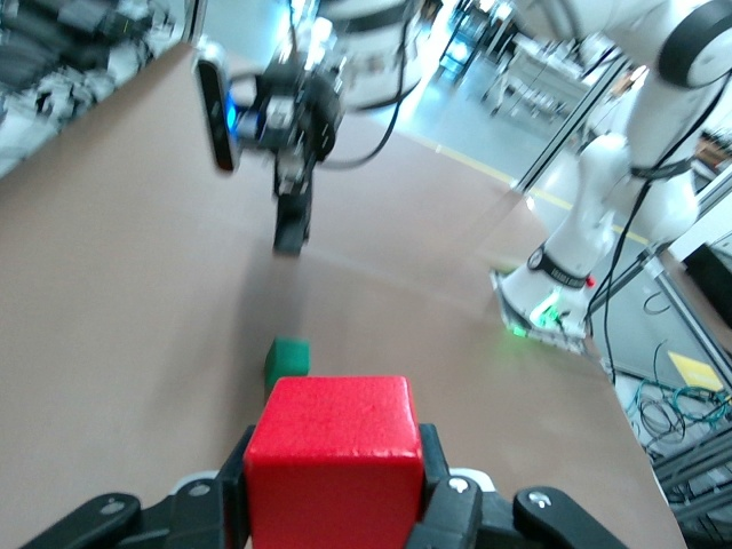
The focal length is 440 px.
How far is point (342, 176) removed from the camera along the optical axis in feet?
3.765

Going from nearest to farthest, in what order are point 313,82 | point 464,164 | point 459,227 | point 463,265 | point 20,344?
point 313,82 → point 20,344 → point 463,265 → point 459,227 → point 464,164

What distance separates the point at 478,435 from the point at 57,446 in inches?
22.77

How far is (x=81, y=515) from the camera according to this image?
10.4cm

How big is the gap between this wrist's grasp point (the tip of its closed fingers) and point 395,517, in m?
0.048

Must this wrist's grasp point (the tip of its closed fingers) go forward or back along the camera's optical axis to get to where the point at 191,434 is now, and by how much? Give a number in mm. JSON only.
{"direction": "forward", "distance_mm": 370}

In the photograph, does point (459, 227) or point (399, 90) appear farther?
point (459, 227)

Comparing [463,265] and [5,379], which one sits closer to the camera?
[5,379]

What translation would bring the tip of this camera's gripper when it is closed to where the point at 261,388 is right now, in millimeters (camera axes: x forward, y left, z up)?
(455, 141, -90)

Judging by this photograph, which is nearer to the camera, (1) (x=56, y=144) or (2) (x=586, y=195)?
(1) (x=56, y=144)

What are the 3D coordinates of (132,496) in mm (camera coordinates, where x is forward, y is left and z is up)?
(112, 60, -55)

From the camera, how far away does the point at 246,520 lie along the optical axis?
13.1cm

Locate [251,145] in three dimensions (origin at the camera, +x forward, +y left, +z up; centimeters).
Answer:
(45.8, 12.3, 13.9)

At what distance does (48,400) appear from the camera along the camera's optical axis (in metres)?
0.492

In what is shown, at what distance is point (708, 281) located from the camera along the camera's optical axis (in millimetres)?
1320

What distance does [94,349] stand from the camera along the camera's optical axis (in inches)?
21.89

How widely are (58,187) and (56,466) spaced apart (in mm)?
470

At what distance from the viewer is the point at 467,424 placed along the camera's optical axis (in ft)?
2.401

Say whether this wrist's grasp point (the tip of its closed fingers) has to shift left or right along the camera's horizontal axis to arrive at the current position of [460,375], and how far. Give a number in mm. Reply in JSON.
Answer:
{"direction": "right", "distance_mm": 176}

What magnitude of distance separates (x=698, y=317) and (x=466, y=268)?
27.04 inches

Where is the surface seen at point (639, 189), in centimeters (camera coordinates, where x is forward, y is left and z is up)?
(78.7, -48.4, 16.2)

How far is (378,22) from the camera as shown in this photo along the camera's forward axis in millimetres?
493

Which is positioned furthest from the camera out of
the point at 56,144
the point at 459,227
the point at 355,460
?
the point at 459,227

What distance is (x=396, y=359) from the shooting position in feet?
2.521

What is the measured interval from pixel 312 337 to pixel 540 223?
1.079 meters

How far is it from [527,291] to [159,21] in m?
1.259

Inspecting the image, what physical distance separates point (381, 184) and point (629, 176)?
0.608 meters
